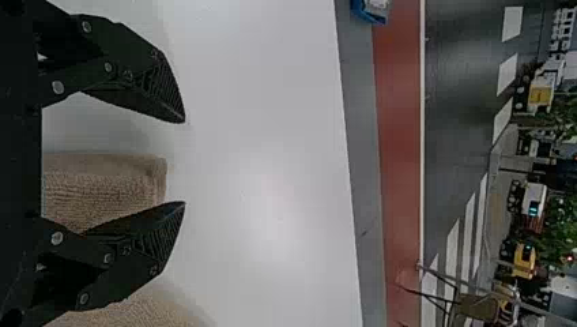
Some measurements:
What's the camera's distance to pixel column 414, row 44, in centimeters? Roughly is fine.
244 cm
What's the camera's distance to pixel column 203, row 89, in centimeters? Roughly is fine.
22 cm
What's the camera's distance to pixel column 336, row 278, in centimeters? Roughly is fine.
41 cm
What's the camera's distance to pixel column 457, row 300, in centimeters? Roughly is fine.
305 cm
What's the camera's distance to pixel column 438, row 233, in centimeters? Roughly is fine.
373 cm
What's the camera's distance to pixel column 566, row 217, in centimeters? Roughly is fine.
902 cm
